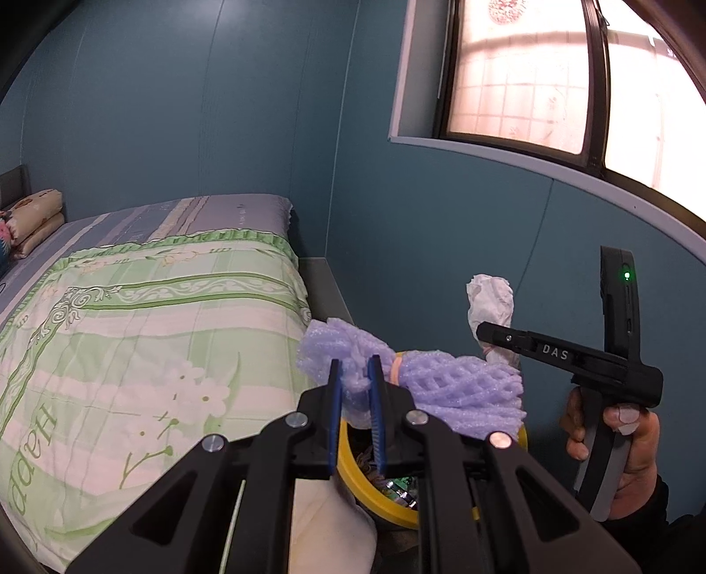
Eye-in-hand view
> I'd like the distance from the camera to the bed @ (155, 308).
About 46.1 cm.
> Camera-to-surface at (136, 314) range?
About 44.1 cm.
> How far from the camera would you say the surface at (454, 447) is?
About 6.3 cm.
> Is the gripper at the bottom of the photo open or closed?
The gripper is nearly closed, with only a narrow gap between its jaws.
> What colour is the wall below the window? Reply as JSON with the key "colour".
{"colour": "blue"}
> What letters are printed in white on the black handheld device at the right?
DAS
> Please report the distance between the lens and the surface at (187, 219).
About 105.5 cm.
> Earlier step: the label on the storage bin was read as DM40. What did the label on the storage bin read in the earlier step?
The storage bin's label read DM40.
